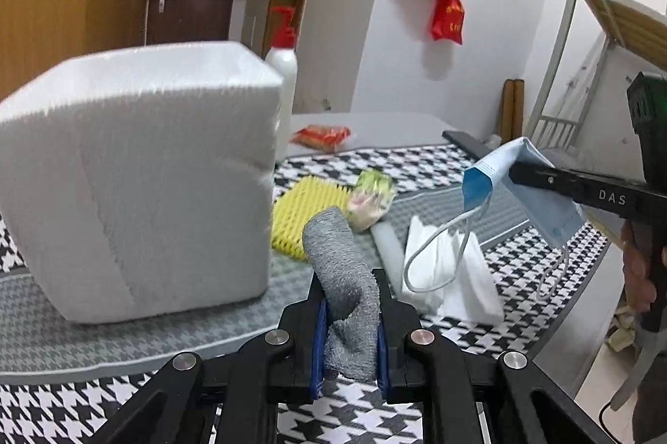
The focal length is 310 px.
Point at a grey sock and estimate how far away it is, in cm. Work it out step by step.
Pixel: (349, 285)
Edges: (326, 298), (378, 289)
Size in the image = sqrt((378 - 326)^2 + (298 - 289)^2) = 53 px
Physical size: about 1.7 cm
Distance = focal length * physical size / size in the image = 310 * 1.7 / 53 = 9.9 cm
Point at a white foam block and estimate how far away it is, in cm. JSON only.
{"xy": [129, 167], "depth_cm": 12.0}
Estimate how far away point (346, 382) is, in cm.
18.5
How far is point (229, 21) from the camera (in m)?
3.012
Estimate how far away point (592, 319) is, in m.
0.255
